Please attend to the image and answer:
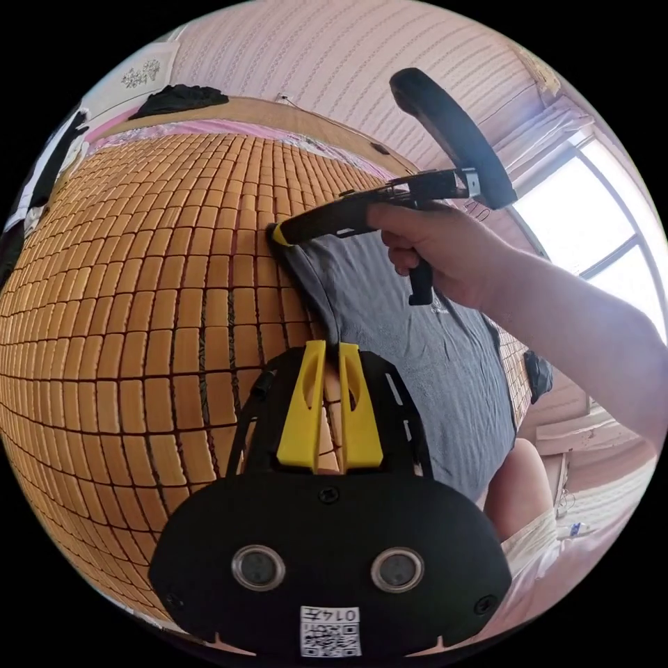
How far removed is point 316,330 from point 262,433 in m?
0.14

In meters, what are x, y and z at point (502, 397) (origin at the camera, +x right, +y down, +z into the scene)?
(0.403, 0.137, 0.363)

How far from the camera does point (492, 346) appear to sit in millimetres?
415

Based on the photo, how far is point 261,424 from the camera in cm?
6.9

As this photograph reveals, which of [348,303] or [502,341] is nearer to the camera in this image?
[348,303]

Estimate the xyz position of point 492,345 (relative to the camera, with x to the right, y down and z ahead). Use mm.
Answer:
(405, 11, 417)

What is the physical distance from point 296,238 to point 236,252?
0.220 ft

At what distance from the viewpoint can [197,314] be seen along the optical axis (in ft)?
0.47

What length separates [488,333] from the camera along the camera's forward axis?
42.6 centimetres

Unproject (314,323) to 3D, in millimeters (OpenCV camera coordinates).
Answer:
(-23, -18, 196)

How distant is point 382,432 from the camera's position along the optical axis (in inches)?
2.70

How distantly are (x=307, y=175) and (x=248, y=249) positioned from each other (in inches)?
10.93

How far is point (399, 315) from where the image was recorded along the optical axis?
26.5 cm

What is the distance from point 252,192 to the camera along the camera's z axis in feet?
0.73

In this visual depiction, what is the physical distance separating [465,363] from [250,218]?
415 mm

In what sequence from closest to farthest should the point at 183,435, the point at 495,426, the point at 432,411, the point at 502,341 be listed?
the point at 183,435 < the point at 432,411 < the point at 495,426 < the point at 502,341

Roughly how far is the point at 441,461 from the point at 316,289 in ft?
0.87

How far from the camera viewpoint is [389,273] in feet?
0.97

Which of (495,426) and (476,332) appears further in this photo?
(476,332)

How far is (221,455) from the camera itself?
11.4 cm

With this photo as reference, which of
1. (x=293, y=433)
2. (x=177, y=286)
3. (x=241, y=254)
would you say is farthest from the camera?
(x=241, y=254)

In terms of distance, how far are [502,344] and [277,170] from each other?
0.76m
